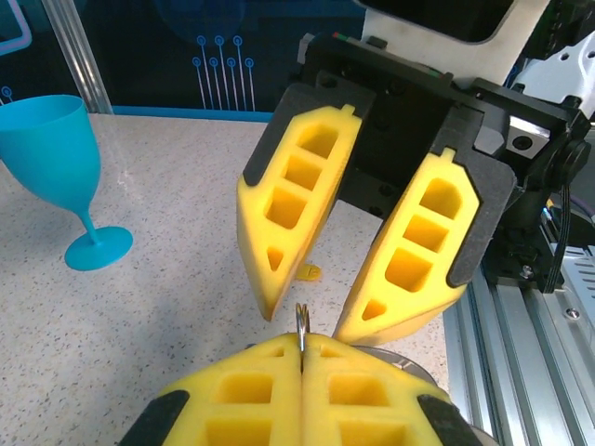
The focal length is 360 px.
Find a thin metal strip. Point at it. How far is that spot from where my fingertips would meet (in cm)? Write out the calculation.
Where the fingertips would meet: pixel (302, 355), depth ≈ 9.3 cm
Thin metal strip: pixel (72, 45), depth ≈ 71.7 cm
Ahead = object depth - fingertip depth = 71.7 - 9.3 = 62.4 cm
Right of the fingertips ≈ -45.1 cm
Down from the fingertips ≈ -38.8 cm
Distance = √(ahead² + right² + down²) = √(62.4² + (-45.1)² + (-38.8)²) = 86.2 cm
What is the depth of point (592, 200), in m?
0.459
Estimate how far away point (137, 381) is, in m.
0.294
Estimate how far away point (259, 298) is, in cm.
10.0
